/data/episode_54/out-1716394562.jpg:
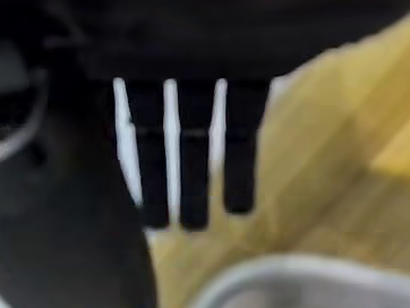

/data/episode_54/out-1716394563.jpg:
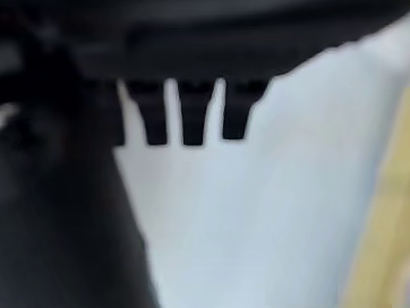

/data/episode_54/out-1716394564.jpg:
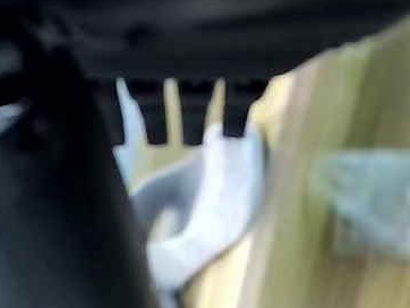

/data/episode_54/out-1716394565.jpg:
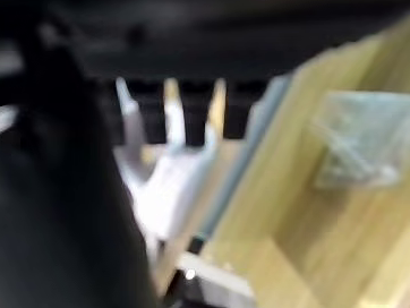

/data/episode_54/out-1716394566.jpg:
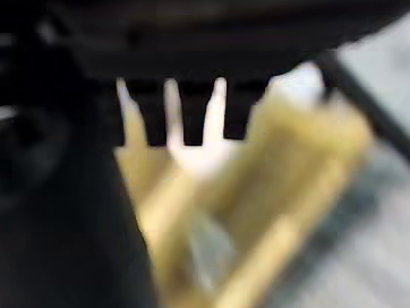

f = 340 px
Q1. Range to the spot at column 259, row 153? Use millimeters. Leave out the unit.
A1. 625

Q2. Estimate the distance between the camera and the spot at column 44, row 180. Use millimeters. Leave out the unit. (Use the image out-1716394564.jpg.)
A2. 60

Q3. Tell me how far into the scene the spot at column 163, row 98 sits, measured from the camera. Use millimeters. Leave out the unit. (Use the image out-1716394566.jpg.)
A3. 108

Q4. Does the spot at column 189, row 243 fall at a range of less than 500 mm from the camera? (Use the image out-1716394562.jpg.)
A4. yes

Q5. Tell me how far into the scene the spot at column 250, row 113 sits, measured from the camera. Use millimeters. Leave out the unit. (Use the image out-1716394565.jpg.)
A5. 126

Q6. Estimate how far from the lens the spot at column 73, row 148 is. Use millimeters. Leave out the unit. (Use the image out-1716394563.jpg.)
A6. 64

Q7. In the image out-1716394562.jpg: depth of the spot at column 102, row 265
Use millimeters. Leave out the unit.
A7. 72

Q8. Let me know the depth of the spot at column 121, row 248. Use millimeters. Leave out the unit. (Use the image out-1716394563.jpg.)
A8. 76

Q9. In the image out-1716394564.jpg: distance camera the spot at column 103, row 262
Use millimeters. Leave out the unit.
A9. 73

